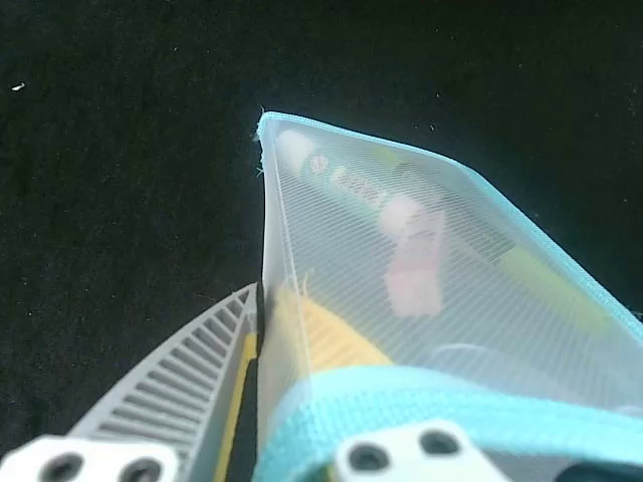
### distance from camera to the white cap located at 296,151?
I'd estimate 24.0cm.

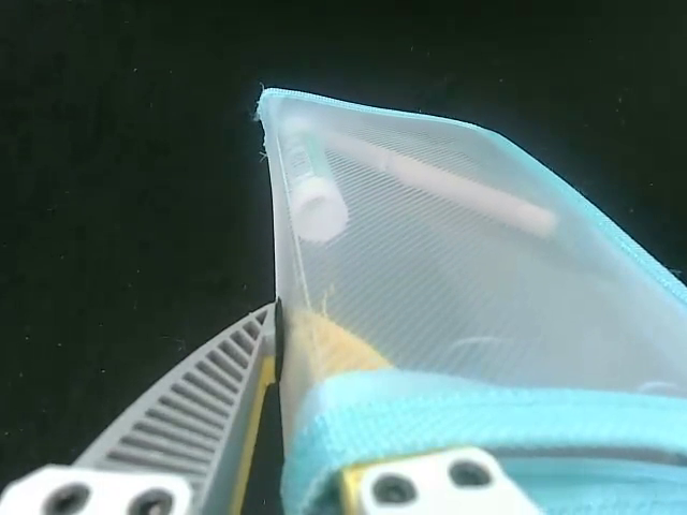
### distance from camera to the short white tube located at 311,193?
I'd estimate 21.3cm.

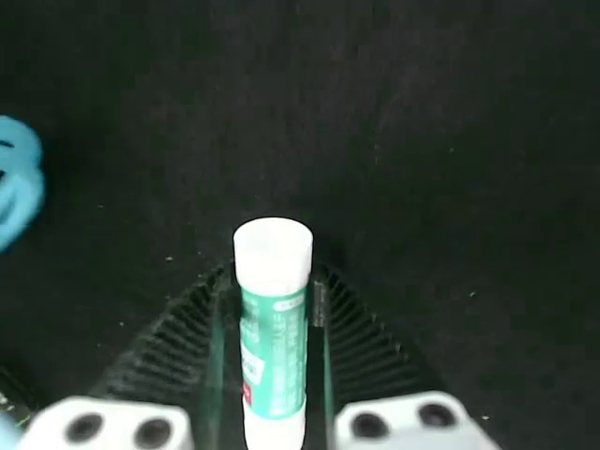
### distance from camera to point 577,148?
I'd estimate 11.9cm.

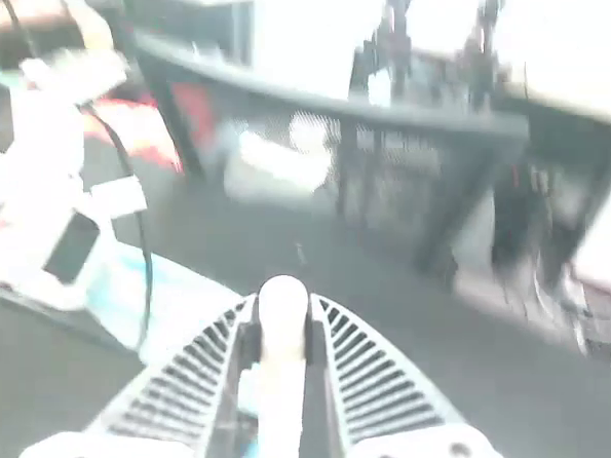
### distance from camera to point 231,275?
I'd estimate 49.7cm.

